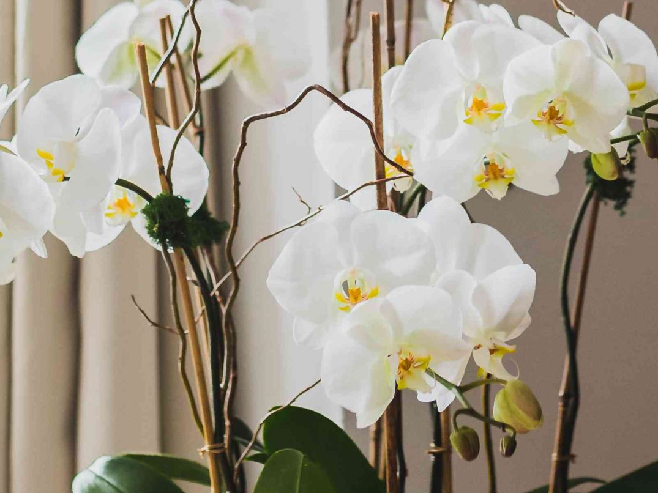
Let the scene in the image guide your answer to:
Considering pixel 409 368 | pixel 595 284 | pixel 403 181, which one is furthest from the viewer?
pixel 595 284

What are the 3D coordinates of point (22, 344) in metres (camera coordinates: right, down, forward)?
(-0.28, 0.09, 1.12)

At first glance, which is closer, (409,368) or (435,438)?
(409,368)

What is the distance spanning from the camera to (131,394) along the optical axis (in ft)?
3.75

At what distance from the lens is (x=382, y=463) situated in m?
0.82

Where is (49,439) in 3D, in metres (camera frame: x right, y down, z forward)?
(-0.26, 0.18, 1.14)

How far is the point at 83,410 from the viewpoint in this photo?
1.14 meters

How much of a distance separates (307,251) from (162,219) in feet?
0.28

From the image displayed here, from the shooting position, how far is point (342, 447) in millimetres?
815

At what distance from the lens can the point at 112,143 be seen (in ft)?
2.14

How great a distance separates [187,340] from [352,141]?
0.16 meters

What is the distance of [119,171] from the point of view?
682 mm

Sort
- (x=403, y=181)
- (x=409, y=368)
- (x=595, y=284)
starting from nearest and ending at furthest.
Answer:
(x=409, y=368) → (x=403, y=181) → (x=595, y=284)

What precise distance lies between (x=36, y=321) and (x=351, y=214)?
21.5 inches

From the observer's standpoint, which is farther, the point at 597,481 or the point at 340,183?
the point at 597,481

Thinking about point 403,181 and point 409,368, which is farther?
point 403,181

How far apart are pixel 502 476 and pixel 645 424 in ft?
0.65

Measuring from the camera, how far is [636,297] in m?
1.24

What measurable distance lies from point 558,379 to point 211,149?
16.2 inches

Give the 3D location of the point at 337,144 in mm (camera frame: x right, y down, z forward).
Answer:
(6, -64, 761)

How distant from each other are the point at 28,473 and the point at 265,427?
1.40 ft

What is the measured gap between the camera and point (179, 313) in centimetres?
73

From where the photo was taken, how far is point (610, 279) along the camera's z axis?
1229mm
